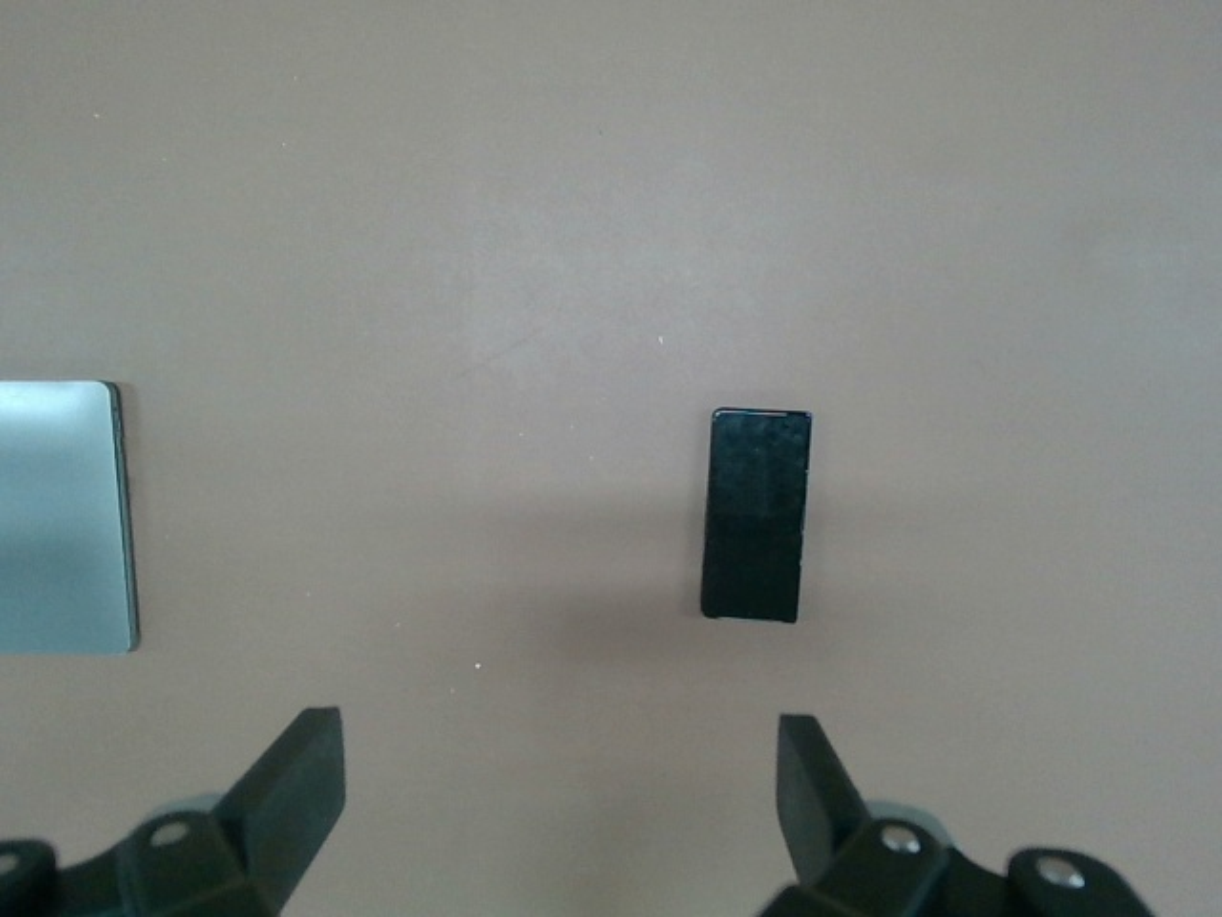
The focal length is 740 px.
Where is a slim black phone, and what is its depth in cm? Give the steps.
Location: (757, 447)
Edge pixels: (749, 618), (761, 412)
Span in pixels = √((761 - 749)² + (618 - 412)²) = 206 px
Actual span ≈ 15.5 cm
Depth = focal length · actual span / span in pixels = 740 · 15.5 / 206 = 55.7 cm
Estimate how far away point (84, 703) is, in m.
0.585
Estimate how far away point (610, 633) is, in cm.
56.6
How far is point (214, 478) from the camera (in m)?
0.562
